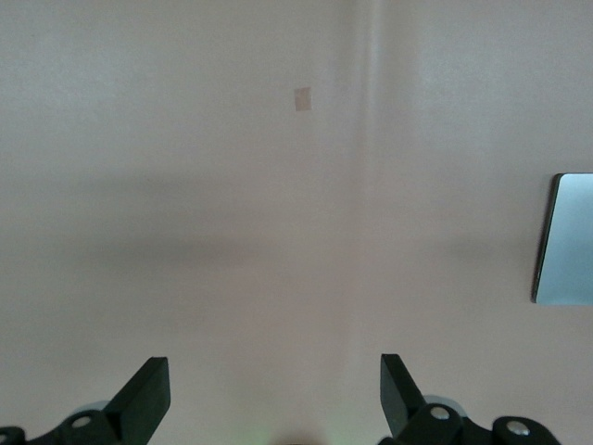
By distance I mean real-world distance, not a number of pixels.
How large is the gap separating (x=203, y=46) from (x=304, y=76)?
0.455ft

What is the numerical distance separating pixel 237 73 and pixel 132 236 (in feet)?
0.942

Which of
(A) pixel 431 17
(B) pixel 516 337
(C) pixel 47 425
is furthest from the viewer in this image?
(C) pixel 47 425

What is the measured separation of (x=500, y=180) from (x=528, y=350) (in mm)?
305

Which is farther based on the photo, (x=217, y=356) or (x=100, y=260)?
(x=217, y=356)

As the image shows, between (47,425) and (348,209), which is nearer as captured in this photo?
(348,209)

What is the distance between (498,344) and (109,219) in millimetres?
658

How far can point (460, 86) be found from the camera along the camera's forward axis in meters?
0.487

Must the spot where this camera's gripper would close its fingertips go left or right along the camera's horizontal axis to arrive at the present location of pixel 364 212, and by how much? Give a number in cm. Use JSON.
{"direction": "right", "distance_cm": 10.7}

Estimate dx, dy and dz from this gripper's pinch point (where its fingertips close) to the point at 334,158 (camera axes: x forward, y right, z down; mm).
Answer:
(349, 61, -160)

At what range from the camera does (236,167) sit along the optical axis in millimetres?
516

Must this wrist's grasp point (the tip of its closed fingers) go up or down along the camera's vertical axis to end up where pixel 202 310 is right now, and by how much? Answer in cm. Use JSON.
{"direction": "down", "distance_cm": 7.3}

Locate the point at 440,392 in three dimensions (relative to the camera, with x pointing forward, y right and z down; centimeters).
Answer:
(62.7, 24.8, 29.2)

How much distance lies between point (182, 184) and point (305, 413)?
448 mm

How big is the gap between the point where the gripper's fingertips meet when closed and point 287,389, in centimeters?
51.0

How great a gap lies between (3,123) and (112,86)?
0.547ft

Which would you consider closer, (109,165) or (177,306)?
(109,165)

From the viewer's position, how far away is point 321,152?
1.676 ft

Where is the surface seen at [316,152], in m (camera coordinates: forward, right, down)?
(0.511, 0.024, -0.105)

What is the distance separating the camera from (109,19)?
1.516 feet

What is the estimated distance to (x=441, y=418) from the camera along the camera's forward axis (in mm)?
100

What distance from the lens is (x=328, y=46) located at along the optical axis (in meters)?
0.472

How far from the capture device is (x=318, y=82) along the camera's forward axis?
0.485m

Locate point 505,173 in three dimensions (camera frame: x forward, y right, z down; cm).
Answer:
(52.1, 30.1, -7.7)

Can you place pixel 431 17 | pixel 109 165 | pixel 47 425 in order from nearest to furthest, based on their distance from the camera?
pixel 431 17 < pixel 109 165 < pixel 47 425

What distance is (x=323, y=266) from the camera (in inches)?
22.02

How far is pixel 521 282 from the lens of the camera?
57.0cm
